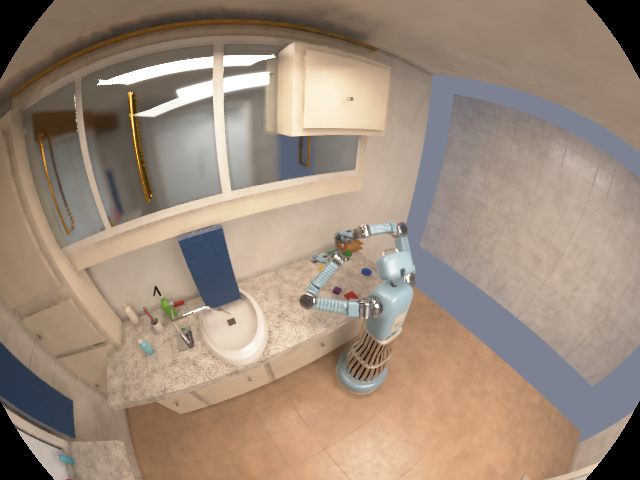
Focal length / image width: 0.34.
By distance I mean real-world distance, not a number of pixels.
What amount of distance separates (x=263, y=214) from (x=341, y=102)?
0.879 metres

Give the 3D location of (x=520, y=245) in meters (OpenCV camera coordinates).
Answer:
(2.760, 0.076, 2.060)

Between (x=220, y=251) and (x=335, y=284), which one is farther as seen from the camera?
(x=335, y=284)

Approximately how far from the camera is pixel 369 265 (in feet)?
5.964

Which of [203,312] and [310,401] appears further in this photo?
[310,401]

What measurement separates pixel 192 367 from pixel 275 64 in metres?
1.720

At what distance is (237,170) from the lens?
1030 millimetres

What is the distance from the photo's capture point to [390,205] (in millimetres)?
2218

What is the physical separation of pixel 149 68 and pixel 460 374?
11.157ft

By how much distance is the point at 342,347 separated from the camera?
6.851 ft

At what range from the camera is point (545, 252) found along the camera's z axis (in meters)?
1.724

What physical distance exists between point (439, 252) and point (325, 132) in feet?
10.544

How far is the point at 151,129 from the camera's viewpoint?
0.669 meters

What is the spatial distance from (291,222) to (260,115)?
840 mm

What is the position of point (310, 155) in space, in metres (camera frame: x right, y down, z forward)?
(-0.057, -0.506, 1.225)

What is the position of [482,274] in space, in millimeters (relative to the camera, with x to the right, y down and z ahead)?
(2558, 543, 2697)

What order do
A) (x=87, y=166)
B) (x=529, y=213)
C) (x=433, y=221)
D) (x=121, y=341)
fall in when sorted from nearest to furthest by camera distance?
(x=87, y=166) < (x=121, y=341) < (x=529, y=213) < (x=433, y=221)

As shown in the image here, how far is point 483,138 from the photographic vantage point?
6.966 ft

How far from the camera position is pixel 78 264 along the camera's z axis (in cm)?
66.3

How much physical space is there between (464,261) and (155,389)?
399.1cm

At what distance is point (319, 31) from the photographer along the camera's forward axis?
0.792 metres

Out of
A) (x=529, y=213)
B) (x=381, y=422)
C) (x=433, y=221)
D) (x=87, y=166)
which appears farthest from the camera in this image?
(x=433, y=221)

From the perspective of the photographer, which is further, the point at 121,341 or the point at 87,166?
the point at 121,341
